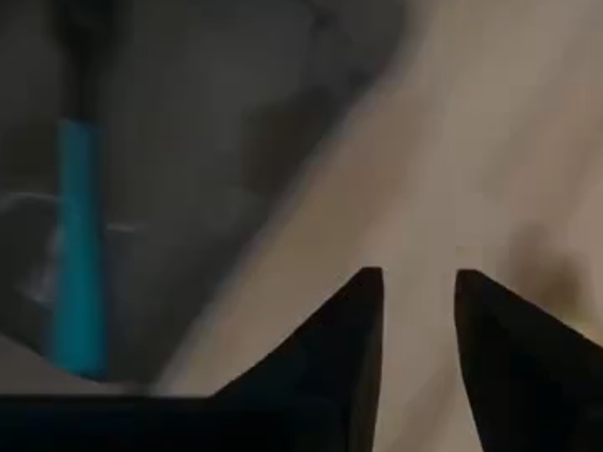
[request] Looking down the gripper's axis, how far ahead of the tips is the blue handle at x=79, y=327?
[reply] 8.5 centimetres.
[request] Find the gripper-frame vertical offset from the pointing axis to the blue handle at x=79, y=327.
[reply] Down 6.2 centimetres.
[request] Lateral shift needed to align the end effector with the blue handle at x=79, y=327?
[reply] Left 12.8 centimetres.
